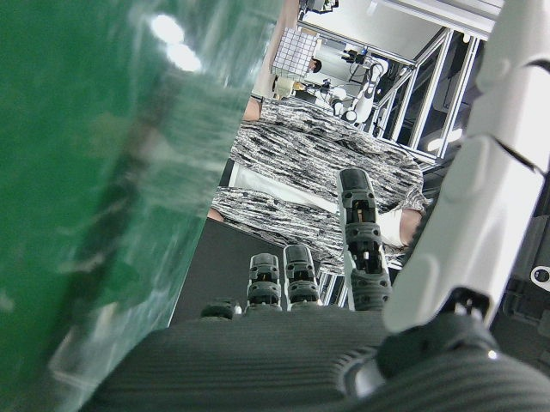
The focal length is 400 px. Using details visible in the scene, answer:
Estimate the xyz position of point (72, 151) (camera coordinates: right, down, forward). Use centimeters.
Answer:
(-3.8, -1.1, 7.5)

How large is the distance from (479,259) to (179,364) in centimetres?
6.5

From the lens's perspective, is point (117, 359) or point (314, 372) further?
point (117, 359)

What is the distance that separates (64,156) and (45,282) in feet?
0.092

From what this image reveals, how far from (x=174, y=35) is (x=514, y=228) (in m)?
0.091

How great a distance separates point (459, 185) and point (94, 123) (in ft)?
0.243

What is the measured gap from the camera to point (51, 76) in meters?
0.062

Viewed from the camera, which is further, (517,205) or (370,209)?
(370,209)

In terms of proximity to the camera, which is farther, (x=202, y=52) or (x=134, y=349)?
(x=202, y=52)

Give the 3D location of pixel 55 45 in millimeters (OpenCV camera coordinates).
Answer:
(-34, -25, 60)

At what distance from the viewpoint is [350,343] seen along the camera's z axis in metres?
0.088

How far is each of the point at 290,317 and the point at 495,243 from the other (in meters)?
0.050

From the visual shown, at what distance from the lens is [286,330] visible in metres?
0.093

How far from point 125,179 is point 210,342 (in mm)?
48

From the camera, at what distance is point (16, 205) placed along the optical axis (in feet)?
0.211

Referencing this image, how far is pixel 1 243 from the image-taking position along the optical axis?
6.4cm

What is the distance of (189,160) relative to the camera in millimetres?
167

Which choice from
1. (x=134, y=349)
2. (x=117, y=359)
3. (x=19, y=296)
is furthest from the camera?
(x=117, y=359)

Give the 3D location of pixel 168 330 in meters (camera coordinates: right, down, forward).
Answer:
(-0.027, 0.030, 0.099)

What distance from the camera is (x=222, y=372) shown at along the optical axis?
0.272 ft

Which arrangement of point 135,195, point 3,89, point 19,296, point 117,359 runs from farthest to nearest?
point 117,359 > point 135,195 > point 19,296 > point 3,89

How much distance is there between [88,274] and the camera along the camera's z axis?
103 millimetres

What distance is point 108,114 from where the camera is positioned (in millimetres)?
84
